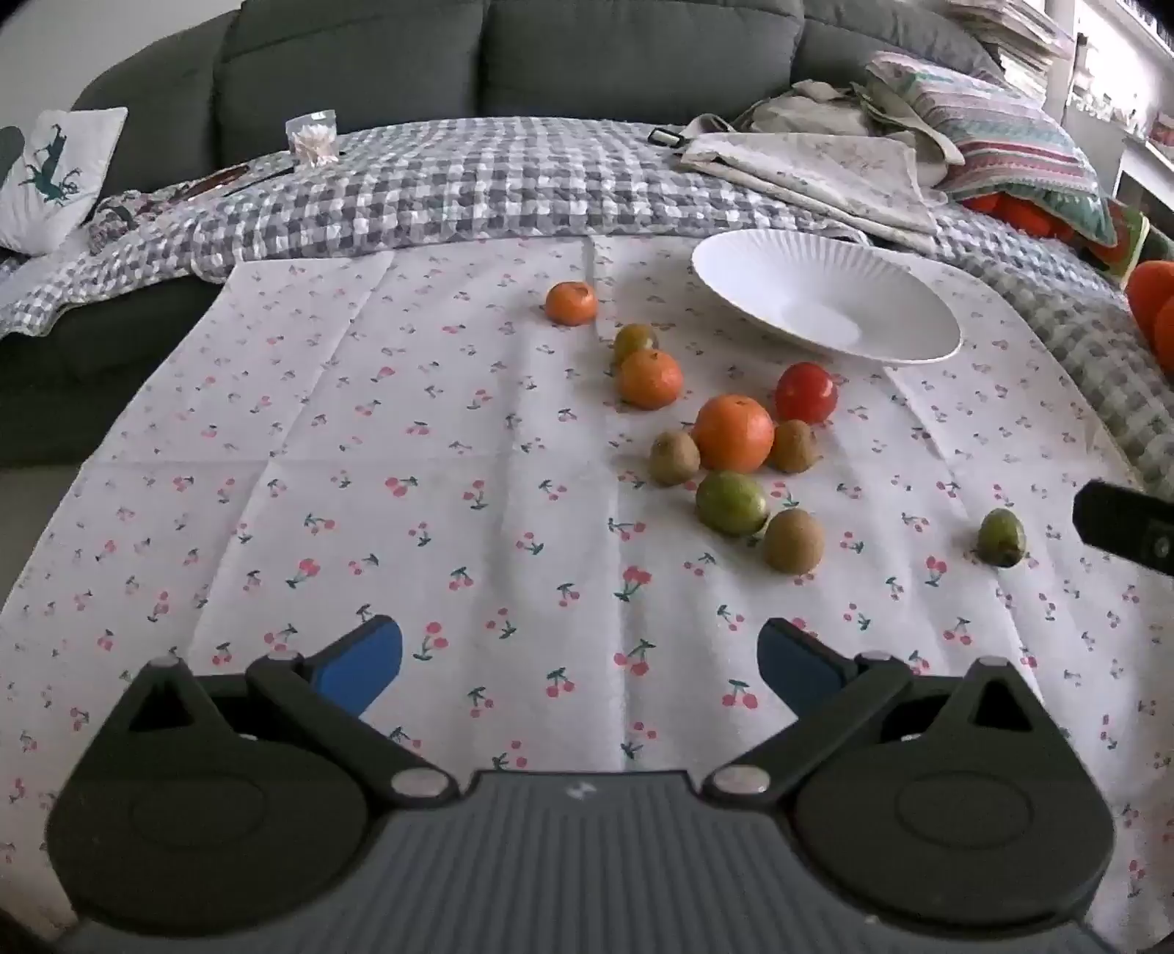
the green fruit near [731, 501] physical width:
3.3 centimeters.
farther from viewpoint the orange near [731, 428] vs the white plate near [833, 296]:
The white plate.
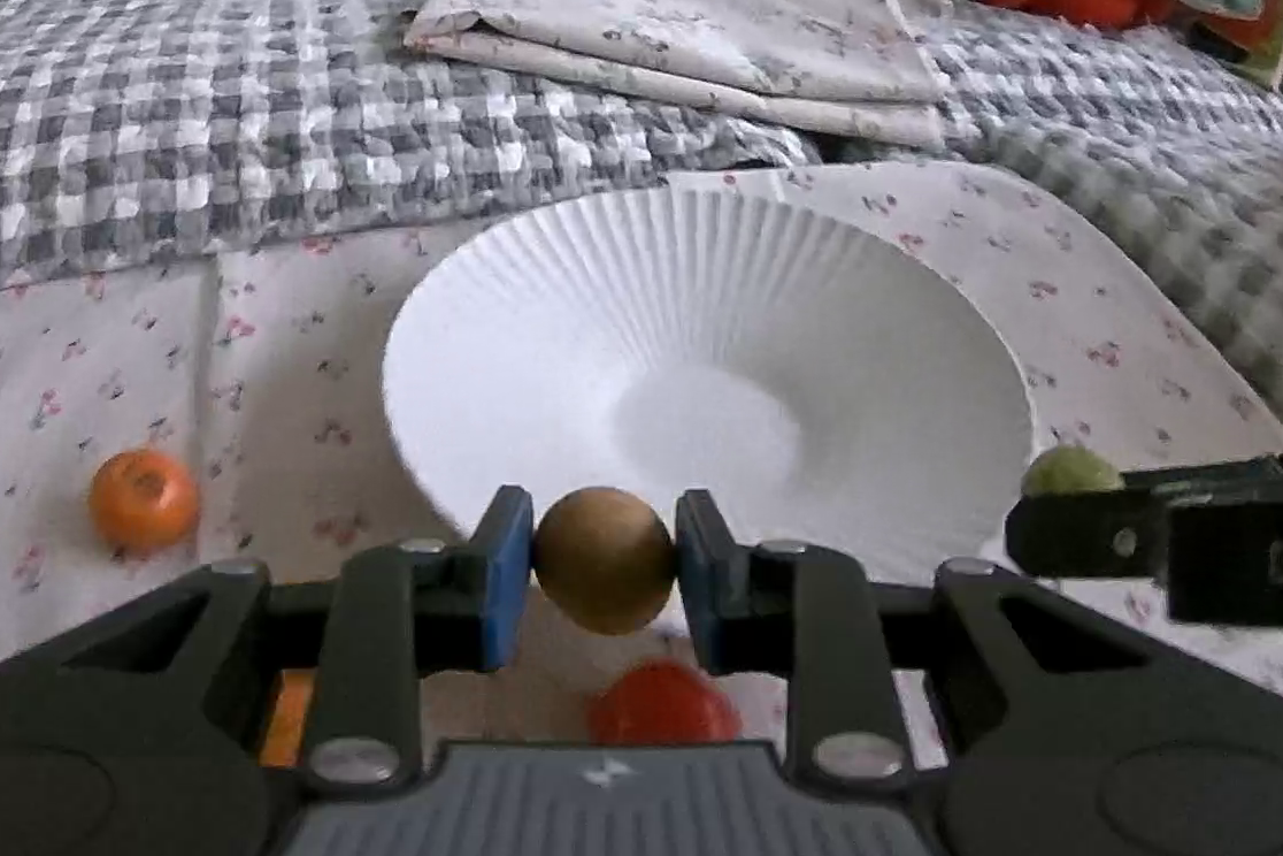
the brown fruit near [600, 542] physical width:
2.4 centimeters.
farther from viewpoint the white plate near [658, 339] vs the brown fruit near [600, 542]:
The white plate.
